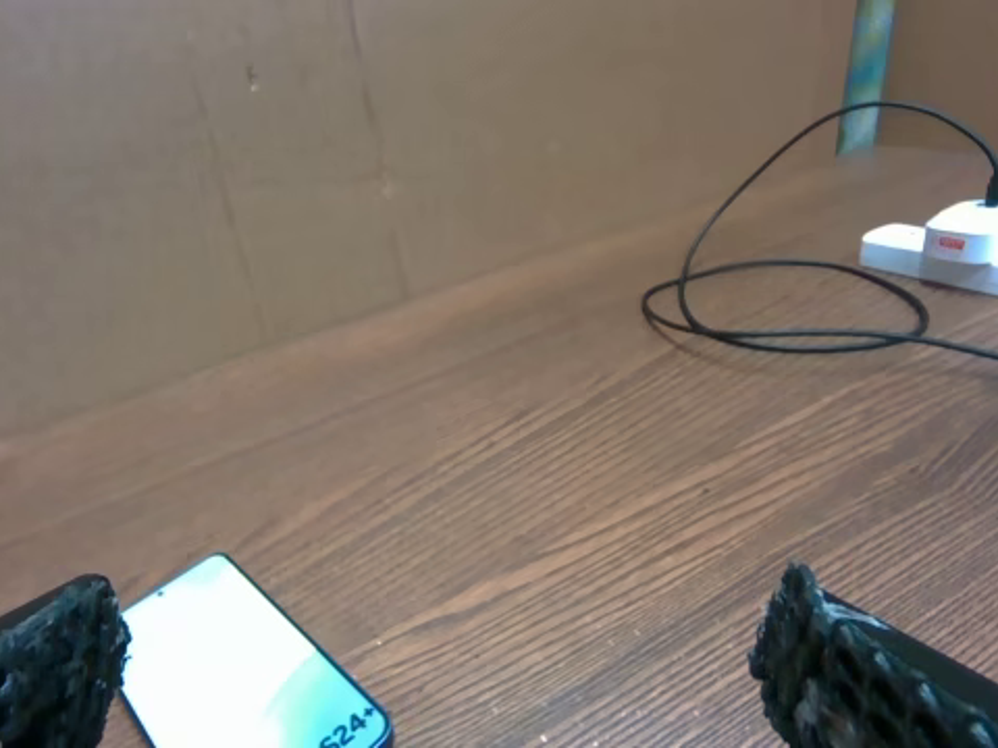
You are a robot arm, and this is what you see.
left or right of the gripper, the phone?
Left.
How much up-down offset separates the phone from the TCP's approach line in the tool frame?
Down 17.9 cm.
how far till the fingertips are even with the phone
13.4 cm.
